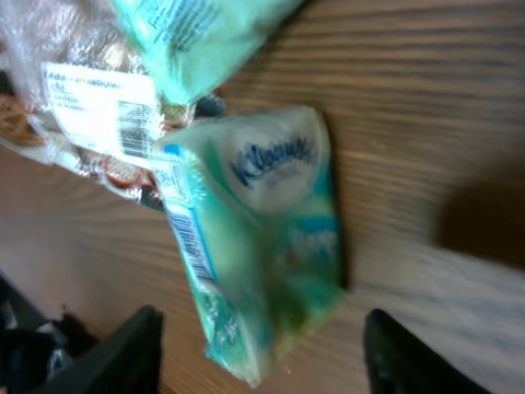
Query: Which sideways nudge to the barcode label at (56, 99) is the risky one with the Kleenex tissue pack at (266, 236) nearby, right or left from the camera's view?
Result: Right
Query: If the wrist camera were rolled a half turn about its viewing axis before the shot, which side of the barcode label at (56, 99) would the Kleenex tissue pack at (266, 236) appear on, left or right?
Result: Left
Query: If a depth map placed the Kleenex tissue pack at (266, 236) at the distance where the barcode label at (56, 99) really is, would the mapped distance for the Kleenex tissue pack at (266, 236) be too low or too high?
Result: Too high
